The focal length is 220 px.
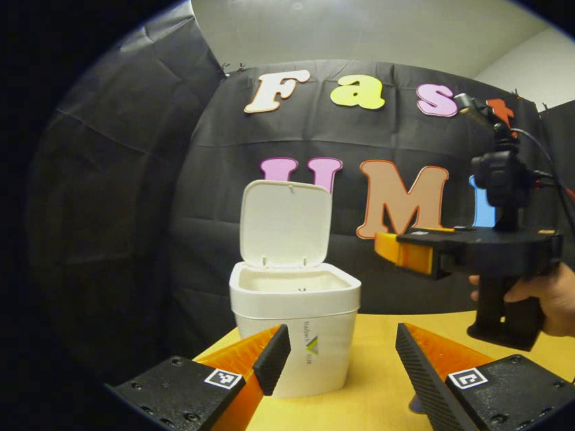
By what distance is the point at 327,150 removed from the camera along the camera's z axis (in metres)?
0.75

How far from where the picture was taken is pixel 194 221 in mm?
898

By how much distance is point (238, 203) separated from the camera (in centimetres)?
85.8

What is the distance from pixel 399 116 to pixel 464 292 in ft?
2.75

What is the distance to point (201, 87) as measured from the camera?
0.85m

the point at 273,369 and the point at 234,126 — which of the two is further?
the point at 234,126

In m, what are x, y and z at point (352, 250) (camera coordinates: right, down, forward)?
(0.221, 0.139, 0.712)

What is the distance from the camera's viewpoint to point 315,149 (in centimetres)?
76.4

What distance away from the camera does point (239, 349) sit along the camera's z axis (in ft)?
0.33

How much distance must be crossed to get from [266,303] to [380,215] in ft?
1.83

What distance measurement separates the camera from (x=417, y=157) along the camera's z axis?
25.32 inches

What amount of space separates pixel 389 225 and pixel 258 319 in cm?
58.0

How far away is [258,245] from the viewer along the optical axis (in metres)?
0.43

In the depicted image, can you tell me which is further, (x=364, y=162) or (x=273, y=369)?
(x=364, y=162)

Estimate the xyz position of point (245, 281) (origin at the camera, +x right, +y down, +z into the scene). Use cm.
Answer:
(-8.5, 13.6, 38.5)

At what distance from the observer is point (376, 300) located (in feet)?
2.25

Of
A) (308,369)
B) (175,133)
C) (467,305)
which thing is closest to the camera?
(308,369)

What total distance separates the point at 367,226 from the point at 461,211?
364 millimetres

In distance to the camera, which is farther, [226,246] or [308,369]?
[226,246]

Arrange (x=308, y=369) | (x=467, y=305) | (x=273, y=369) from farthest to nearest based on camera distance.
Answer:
1. (x=467, y=305)
2. (x=308, y=369)
3. (x=273, y=369)

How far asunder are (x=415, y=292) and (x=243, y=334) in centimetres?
66.2

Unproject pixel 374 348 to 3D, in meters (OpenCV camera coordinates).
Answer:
(0.211, 0.418, 0.454)

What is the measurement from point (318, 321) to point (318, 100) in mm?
901
